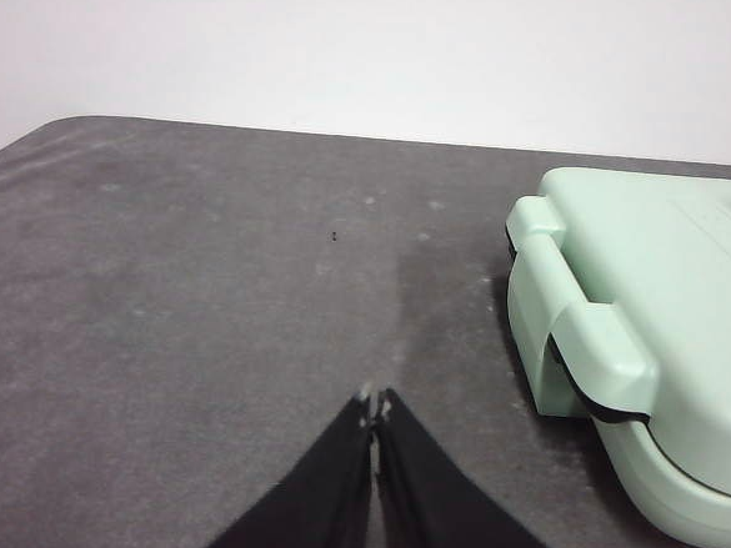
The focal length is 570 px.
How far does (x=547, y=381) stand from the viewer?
0.935ft

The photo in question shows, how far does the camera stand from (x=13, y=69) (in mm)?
656

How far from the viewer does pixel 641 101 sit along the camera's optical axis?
68.1cm

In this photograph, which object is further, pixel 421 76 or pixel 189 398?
pixel 421 76

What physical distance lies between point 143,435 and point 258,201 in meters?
0.279

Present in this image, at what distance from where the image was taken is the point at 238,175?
0.566m

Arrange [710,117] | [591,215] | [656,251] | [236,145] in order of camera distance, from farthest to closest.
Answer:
[710,117] > [236,145] > [591,215] > [656,251]

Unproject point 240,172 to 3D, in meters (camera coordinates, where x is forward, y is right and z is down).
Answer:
(0.570, -0.125, -0.101)

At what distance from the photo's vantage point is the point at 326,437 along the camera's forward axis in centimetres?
9.7

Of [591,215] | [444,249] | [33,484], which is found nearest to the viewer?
[33,484]

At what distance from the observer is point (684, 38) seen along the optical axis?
0.643 metres

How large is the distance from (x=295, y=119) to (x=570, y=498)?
54.8 cm

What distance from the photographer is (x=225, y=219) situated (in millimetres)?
480

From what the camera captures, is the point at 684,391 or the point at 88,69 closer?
the point at 684,391

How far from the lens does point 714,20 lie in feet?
2.077

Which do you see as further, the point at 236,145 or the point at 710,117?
the point at 710,117

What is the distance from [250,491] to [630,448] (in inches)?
6.35

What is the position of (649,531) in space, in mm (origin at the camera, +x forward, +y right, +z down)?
(248, 124, 113)

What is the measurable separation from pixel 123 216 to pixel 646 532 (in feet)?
1.380

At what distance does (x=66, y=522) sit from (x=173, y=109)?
54.8 cm

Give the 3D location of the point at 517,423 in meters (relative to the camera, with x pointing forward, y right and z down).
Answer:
(0.299, 0.080, 0.079)

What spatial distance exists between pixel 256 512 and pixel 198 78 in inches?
26.24

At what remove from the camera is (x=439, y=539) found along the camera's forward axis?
0.069 metres
